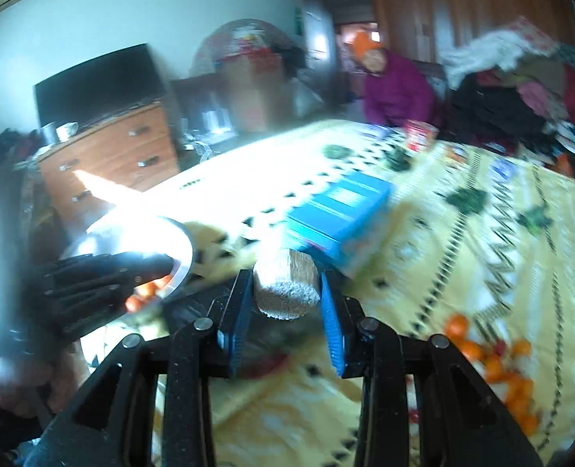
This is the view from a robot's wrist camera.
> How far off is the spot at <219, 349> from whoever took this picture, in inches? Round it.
3 inches
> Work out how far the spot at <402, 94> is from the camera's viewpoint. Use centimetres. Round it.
107 centimetres
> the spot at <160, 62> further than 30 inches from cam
yep
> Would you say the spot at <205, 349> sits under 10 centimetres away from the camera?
yep
